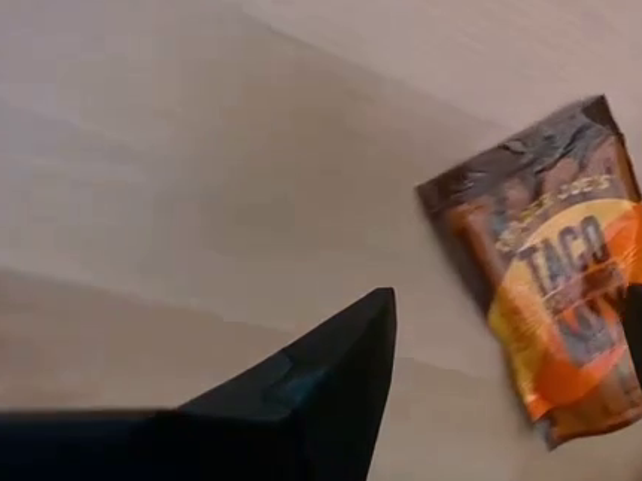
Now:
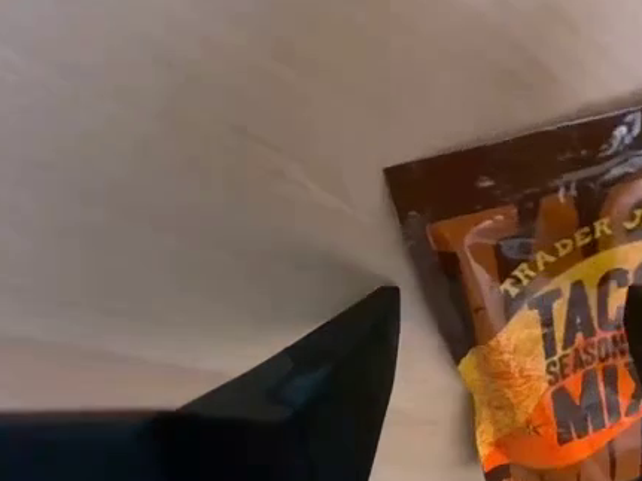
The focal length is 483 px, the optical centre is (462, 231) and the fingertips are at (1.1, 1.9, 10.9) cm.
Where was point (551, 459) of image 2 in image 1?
[573, 389]
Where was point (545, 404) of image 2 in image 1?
[551, 335]
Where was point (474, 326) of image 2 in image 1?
[489, 278]
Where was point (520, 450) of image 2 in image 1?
[552, 387]
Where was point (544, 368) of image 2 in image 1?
[543, 304]
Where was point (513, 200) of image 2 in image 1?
[487, 191]
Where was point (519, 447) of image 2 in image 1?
[549, 384]
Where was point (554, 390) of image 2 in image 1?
[557, 322]
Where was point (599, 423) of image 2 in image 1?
[596, 349]
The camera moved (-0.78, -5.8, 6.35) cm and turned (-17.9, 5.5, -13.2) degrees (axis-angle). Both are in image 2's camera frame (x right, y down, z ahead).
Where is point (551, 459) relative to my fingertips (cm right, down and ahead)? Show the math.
Same point in image 1: (573, 389)
Lens distortion: small
Corrected for the turn = (573, 389) rotated by (17.9, -5.5, 13.2) degrees = (501, 247)
Shift in y = 247 - 459 = -212 px
Pixels from centre = 247 - 231 = 16 px
Depth = (focal length * move down - pixels from centre * move ahead) / shift = (483 * (-5.8) - 16 * 6.35) / (-212) = (-2801.4 - 101.6) / (-212) = -2903 / (-212) = 13.7 cm
Right of the camera = (x - centre x) * depth / focal length = (551 - 462) * 13.7 / 483 = 2.5 cm
Down from the camera = (y - centre y) * depth / focal length = (459 - 231) * 13.7 / 483 = 6.5 cm
From the fingertips = (right, down, depth) - fingertips = (2.5, 6.5, 13.7) - (1.1, 1.9, 10.9) = (1.4, 4.6, 2.8) cm
Is that point where the fingertips would close? no
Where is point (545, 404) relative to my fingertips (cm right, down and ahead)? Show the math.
Same point in image 1: (551, 335)
Lens distortion: small
Corrected for the turn = (551, 335) rotated by (17.9, -5.5, 13.2) degrees = (494, 195)
Shift in y = 195 - 404 = -209 px
Pixels from centre = 195 - 231 = -36 px
Depth = (focal length * move down - pixels from centre * move ahead) / shift = (483 * (-5.8) - (-36) * 6.35) / (-209) = (-2801.4 - (-228.6)) / (-209) = -2572.8 / (-209) = 12.3 cm
Right of the camera = (x - centre x) * depth / focal length = (545 - 462) * 12.3 / 483 = 2.1 cm
Down from the camera = (y - centre y) * depth / focal length = (404 - 231) * 12.3 / 483 = 4.4 cm
From the fingertips = (right, down, depth) - fingertips = (2.1, 4.4, 12.3) - (1.1, 1.9, 10.9) = (1.0, 2.5, 1.4) cm
Is that point where the fingertips would close? no
